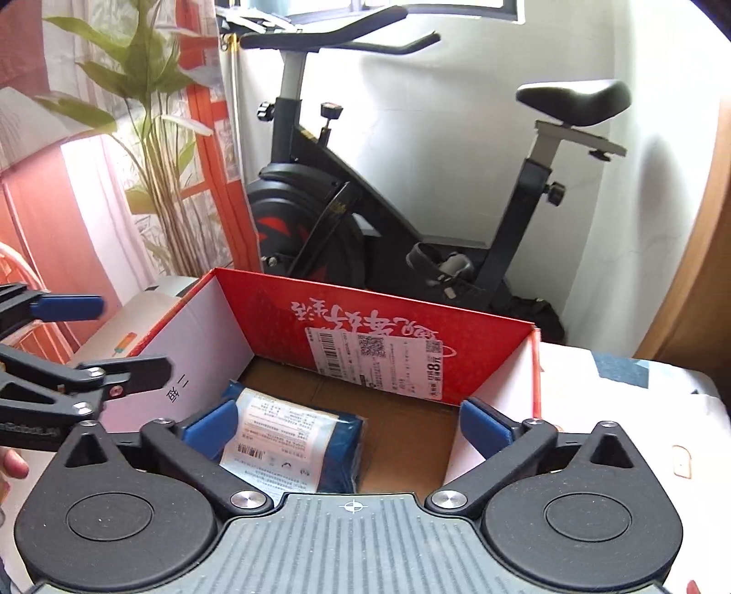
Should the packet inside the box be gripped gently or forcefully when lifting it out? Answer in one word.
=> Gently
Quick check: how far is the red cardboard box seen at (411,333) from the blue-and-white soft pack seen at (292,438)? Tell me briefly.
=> Close to 13.1cm.
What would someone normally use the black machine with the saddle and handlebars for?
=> Indoor cycling exercise
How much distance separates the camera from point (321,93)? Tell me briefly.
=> That's 89.6cm.
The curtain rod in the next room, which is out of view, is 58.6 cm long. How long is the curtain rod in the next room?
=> The curtain rod in the next room is 58.6 cm long.
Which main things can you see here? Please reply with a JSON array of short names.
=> ["exercise bike", "open red box", "blue and white packet", "leafy plant", "robot gripper", "window"]
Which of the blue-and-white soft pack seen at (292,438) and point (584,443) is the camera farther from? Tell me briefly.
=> The blue-and-white soft pack seen at (292,438), by depth.
